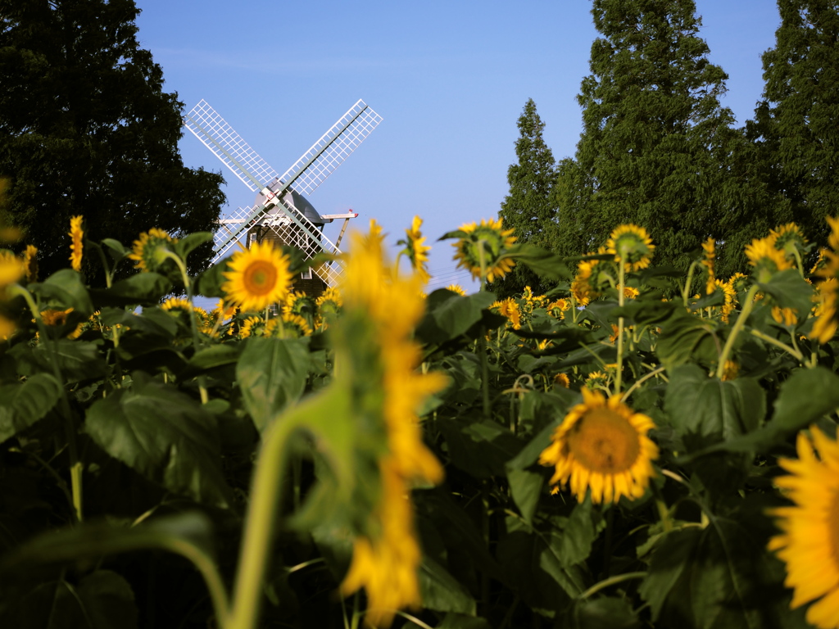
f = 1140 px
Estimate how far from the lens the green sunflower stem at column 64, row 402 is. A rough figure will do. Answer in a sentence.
I'd say 2.2 m.
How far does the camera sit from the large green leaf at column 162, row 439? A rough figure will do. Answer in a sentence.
Its depth is about 1.9 m.
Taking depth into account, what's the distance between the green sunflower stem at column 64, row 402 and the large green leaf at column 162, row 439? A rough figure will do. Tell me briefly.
~0.3 m
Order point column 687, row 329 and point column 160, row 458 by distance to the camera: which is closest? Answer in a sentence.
Point column 160, row 458 is nearer.
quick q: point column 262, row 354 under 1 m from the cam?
no
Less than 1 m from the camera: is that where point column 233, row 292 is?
no
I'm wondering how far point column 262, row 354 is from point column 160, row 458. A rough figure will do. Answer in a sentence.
It comes to 0.3 m.
